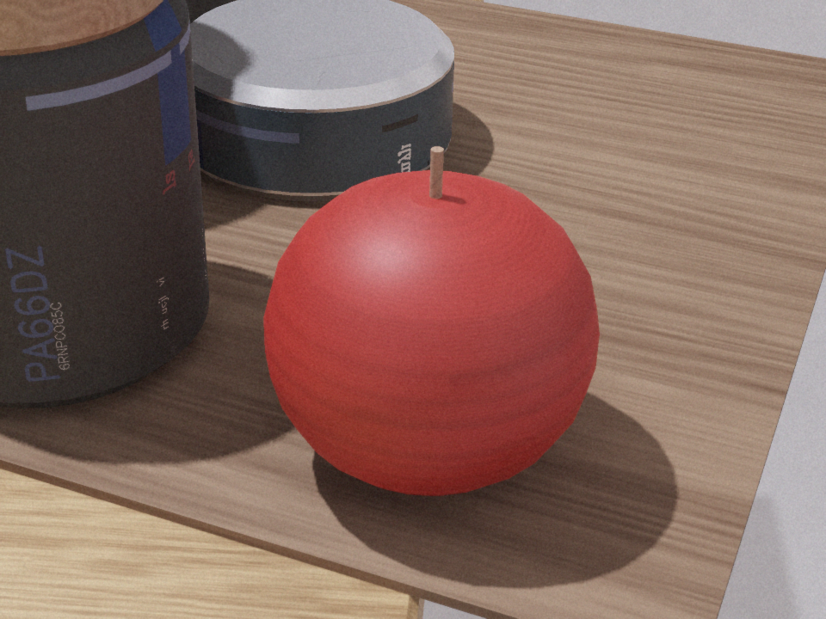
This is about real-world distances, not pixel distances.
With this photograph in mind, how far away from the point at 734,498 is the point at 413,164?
0.15 meters

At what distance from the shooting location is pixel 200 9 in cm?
48.1

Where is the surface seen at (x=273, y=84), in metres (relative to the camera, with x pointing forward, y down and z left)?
(0.386, -0.062, 0.039)

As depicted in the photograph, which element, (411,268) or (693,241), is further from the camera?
(693,241)

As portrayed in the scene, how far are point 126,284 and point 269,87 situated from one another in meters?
0.10

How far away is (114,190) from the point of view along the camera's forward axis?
292 mm

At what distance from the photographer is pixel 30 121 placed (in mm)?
275

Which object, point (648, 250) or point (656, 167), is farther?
point (656, 167)

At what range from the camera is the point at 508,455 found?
0.889 feet

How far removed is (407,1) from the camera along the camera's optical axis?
0.54 m

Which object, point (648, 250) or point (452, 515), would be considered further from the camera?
point (648, 250)

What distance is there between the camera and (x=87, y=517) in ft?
0.96

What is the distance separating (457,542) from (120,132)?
10.9 cm

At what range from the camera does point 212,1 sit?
48.2cm

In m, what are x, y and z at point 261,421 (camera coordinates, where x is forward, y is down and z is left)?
(0.316, 0.025, 0.034)

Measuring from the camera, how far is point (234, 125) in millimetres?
391

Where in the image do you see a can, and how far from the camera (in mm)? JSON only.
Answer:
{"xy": [318, 94], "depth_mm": 384}

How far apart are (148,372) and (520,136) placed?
0.555 feet
